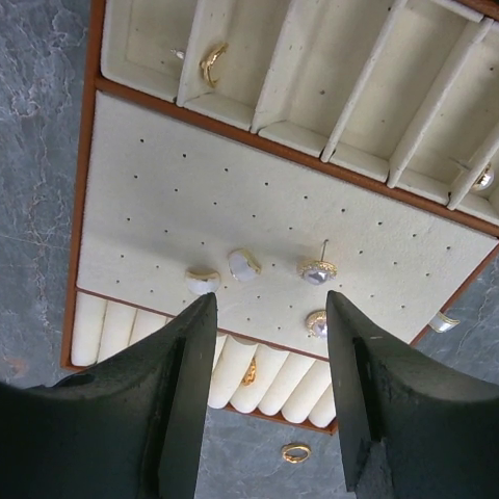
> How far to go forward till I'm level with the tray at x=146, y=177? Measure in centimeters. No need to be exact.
3 centimeters.
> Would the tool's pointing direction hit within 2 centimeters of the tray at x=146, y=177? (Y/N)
N.
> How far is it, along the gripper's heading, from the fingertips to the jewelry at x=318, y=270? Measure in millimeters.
15 millimeters.
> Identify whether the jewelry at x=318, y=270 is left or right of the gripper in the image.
Right.
